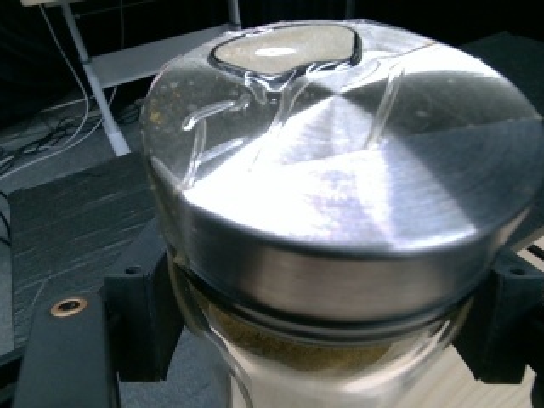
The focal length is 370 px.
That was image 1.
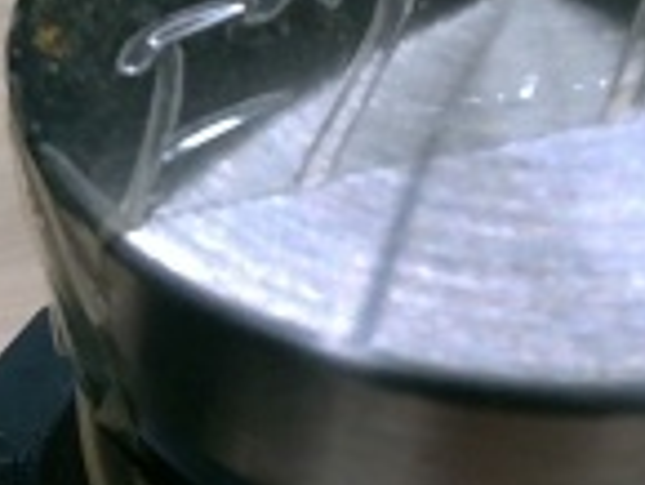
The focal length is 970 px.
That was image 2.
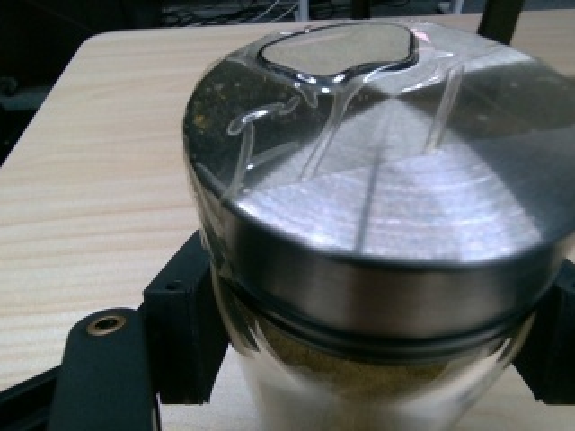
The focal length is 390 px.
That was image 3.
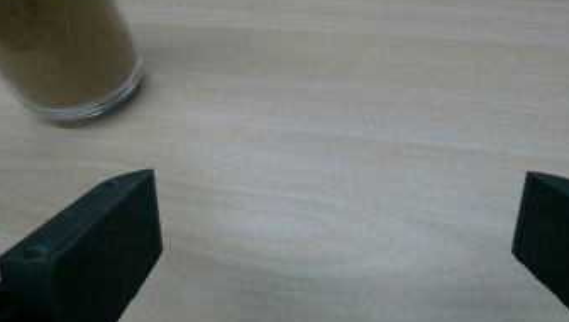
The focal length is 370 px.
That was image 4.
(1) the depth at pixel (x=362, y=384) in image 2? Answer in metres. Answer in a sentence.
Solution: The camera sees pixel (x=362, y=384) in image 2 at a depth of 0.047 m.
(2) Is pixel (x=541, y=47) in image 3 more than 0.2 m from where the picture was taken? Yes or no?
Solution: yes
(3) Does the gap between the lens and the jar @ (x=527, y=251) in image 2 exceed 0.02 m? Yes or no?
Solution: yes
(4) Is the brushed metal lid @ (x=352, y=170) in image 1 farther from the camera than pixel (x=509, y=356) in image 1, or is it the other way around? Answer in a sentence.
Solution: Between pixel (x=509, y=356) in image 1 and the brushed metal lid @ (x=352, y=170) in image 1, the one that lies farther from the camera is pixel (x=509, y=356) in image 1.
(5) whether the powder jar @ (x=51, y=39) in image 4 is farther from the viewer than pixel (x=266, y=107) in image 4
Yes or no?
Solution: no
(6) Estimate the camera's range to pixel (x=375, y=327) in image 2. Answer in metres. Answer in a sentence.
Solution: Pixel (x=375, y=327) in image 2 sits 0.047 m from the camera.
